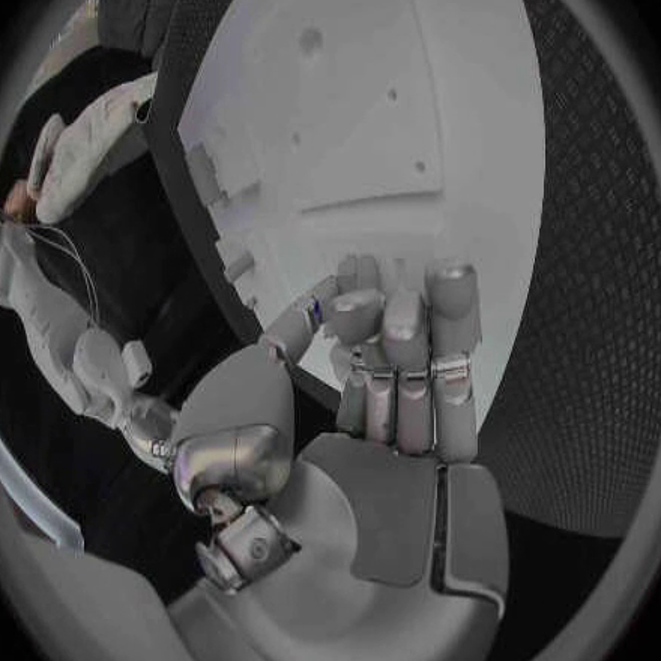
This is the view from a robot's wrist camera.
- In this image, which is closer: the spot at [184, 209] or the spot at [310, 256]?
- the spot at [310, 256]
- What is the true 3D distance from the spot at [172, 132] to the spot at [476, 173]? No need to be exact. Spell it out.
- forty-three centimetres
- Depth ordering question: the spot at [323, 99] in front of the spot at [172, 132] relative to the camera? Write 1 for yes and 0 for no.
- 1
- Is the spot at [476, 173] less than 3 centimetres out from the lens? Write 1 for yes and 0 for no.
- 0
